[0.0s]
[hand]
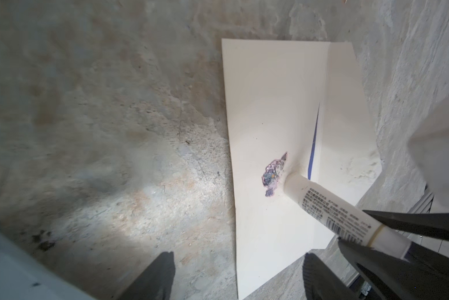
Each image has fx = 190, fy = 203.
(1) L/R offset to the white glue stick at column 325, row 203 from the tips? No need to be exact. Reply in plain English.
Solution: Centering the tool tip on the white glue stick at column 325, row 203 calls for a sideways translation of 7cm to the right.
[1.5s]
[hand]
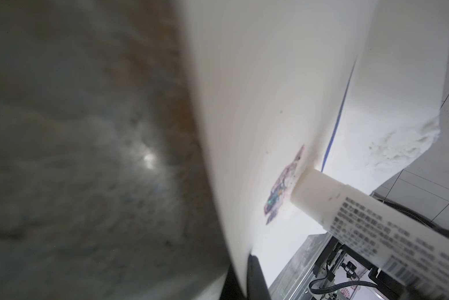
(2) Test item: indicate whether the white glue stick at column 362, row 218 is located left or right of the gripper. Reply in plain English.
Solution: Relative to the gripper, the white glue stick at column 362, row 218 is on the right.
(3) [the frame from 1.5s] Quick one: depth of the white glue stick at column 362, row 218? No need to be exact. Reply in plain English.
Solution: From the look of it, the white glue stick at column 362, row 218 is 9cm from the camera.
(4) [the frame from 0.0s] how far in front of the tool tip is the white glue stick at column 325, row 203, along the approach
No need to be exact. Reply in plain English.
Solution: For the fingertips to be even with the white glue stick at column 325, row 203, the arm must advance 6cm.
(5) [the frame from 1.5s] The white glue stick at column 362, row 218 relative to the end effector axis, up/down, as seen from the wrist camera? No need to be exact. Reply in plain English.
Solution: In the tool frame, the white glue stick at column 362, row 218's up/down displacement from the approach line is 2cm up.
